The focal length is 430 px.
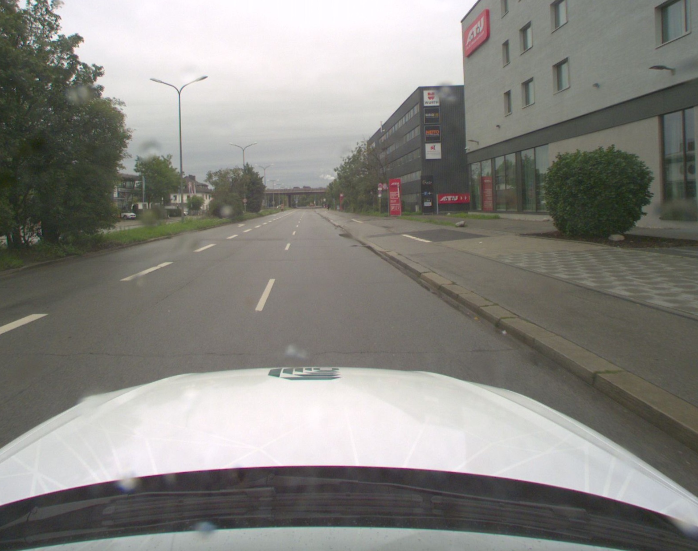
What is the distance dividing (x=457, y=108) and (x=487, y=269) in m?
36.5

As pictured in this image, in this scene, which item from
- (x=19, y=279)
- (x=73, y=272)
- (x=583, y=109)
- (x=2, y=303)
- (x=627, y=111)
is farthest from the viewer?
(x=583, y=109)

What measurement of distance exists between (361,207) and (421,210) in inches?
748

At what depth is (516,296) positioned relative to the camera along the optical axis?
22.2 feet

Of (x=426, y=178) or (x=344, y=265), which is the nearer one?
(x=344, y=265)

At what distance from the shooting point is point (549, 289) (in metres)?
7.21

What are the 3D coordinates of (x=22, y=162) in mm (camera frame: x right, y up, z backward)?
(-9449, 3158, -11142)

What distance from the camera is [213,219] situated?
3385cm

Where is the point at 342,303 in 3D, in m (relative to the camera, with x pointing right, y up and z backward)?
(-0.13, -0.41, -7.02)

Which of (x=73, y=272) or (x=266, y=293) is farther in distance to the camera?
(x=73, y=272)

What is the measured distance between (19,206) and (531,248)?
13891mm

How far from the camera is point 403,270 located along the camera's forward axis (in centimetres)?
1020

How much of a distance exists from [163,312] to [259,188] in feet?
198

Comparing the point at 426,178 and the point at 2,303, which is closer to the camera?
the point at 2,303

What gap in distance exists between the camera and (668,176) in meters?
16.6

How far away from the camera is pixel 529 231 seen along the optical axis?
55.7ft

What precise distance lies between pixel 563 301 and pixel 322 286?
3846 millimetres

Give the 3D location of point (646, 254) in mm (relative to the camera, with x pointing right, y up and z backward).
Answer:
(6138, 524, -9880)

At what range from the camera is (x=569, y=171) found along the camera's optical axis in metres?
13.0

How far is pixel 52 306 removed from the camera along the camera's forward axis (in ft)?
21.2

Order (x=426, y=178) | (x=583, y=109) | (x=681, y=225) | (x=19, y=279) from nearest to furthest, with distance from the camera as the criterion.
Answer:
(x=19, y=279) → (x=681, y=225) → (x=583, y=109) → (x=426, y=178)

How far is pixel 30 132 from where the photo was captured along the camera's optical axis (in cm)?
1039

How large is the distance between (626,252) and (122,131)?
50.9 feet
